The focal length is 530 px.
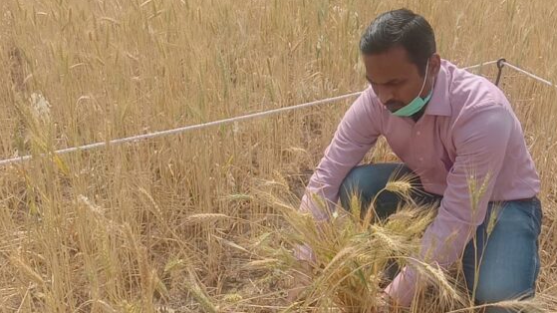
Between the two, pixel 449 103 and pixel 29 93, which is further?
pixel 29 93

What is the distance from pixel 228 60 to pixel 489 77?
1.23m

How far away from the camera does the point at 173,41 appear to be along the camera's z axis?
2.43 meters

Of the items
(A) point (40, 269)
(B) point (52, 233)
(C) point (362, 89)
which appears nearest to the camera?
(B) point (52, 233)

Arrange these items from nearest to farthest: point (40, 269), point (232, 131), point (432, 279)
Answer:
point (432, 279)
point (40, 269)
point (232, 131)

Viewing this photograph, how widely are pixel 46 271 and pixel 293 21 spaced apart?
170 centimetres

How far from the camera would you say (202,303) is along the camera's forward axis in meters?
1.11

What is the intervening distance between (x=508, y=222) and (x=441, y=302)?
47cm

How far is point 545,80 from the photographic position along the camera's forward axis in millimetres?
2214

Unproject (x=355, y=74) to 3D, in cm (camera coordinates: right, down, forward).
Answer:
(35, -38, 240)

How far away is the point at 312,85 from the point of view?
2367 millimetres

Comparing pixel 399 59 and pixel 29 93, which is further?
pixel 29 93

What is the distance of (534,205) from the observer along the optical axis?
5.17 feet

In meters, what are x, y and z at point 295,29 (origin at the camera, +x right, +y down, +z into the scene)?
(0.09, -0.64, 2.66)

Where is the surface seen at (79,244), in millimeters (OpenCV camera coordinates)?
(-572, 254, 1564)

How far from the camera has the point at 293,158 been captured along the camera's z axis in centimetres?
211

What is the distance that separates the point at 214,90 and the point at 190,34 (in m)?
0.54

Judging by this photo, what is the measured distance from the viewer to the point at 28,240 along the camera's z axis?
1460 mm

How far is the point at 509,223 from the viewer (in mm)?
1508

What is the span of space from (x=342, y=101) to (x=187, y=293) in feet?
3.45

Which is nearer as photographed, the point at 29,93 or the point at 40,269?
the point at 40,269

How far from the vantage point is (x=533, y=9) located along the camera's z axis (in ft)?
8.94

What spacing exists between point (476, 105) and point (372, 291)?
58cm
